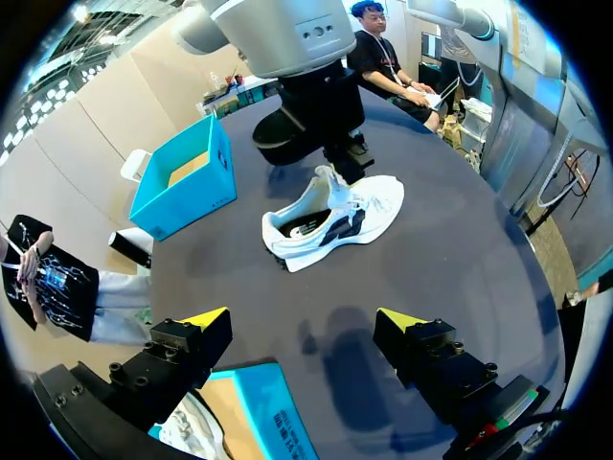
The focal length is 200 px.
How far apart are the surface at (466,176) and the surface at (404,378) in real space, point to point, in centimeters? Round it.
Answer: 55 cm.
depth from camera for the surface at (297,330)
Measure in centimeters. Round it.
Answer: 33 cm.
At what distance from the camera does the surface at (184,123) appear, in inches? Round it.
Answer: 81 in.
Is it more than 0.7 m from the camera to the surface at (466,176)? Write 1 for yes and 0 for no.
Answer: 0
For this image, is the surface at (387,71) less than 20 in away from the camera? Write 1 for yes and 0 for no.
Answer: 0
